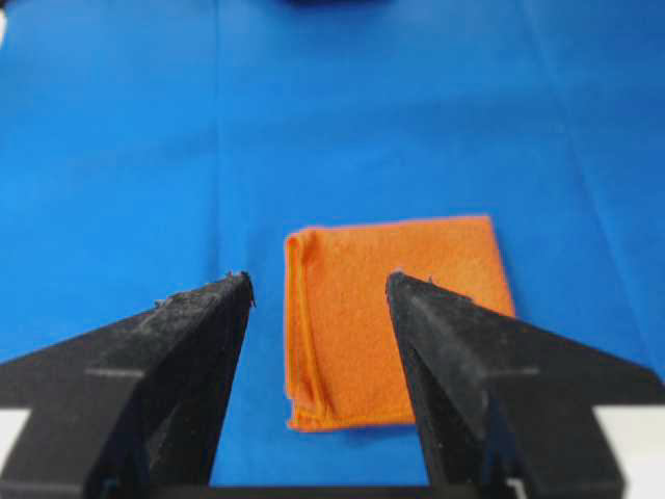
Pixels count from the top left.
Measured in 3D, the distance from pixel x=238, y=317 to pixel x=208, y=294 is 0.014 m.
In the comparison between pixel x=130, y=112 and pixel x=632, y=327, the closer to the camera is pixel x=632, y=327.
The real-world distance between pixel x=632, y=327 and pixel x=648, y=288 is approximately 0.035 m.
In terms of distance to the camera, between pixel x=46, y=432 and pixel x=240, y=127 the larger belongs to pixel x=240, y=127.
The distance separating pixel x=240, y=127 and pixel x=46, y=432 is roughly 0.511 m.
